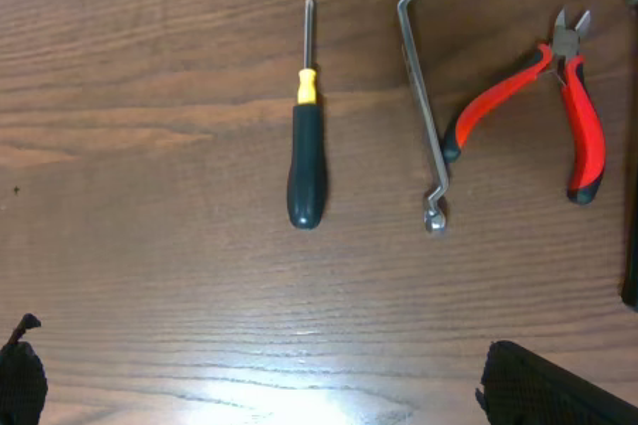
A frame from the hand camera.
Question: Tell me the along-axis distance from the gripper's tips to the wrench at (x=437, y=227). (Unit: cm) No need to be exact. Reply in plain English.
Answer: Along where the gripper points, the separation between its tips and the wrench at (x=437, y=227) is 16 centimeters.

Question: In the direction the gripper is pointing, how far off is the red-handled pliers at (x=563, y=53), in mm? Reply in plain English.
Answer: Along where the gripper points, the separation between its tips and the red-handled pliers at (x=563, y=53) is 194 millimeters.

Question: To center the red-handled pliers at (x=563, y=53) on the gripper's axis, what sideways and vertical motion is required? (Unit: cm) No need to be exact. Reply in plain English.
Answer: To line the gripper up with the red-handled pliers at (x=563, y=53) in its own frame, it should move 17 centimeters right and 5 centimeters up.

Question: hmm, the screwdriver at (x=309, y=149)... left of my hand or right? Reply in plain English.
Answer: Relative to my fingers, the screwdriver at (x=309, y=149) is on my right.

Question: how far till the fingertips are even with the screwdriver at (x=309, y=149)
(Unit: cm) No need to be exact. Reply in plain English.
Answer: Looking down the gripper's axis, the fingertips are behind the screwdriver at (x=309, y=149) by 20 centimeters.

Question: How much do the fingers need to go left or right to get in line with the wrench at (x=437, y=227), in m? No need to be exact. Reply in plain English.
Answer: To line the gripper up with the wrench at (x=437, y=227), it needs to move 0.10 meters right.

